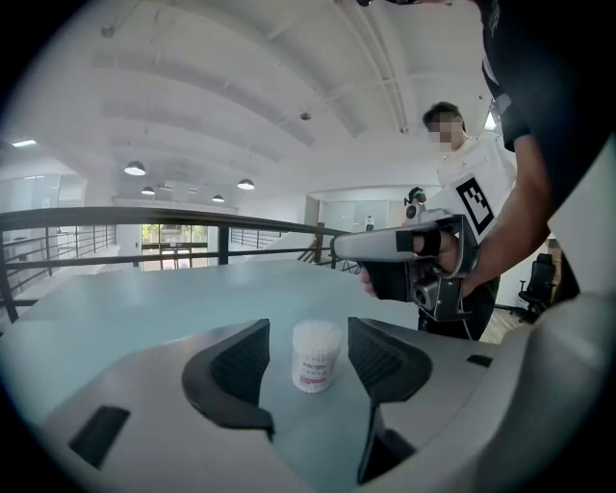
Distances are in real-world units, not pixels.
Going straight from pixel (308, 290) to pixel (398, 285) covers 40 cm.
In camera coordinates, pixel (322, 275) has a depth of 74 cm.
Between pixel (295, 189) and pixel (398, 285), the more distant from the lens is pixel (295, 189).
